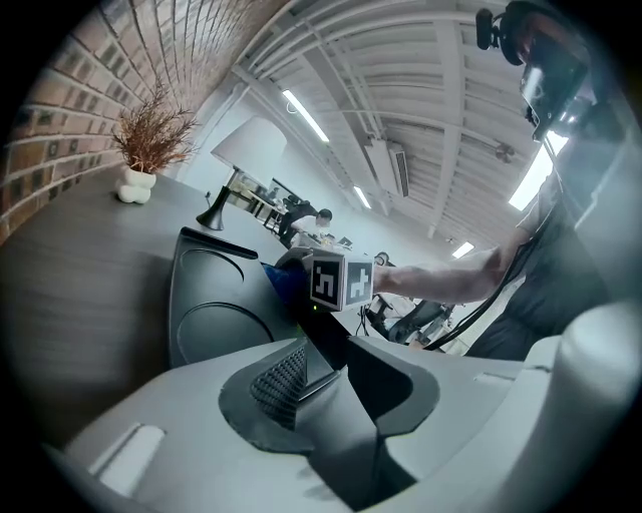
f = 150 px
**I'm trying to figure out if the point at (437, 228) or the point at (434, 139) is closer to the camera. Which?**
the point at (434, 139)

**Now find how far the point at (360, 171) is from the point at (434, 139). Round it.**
7 ft

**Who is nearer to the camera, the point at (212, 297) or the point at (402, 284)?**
the point at (212, 297)

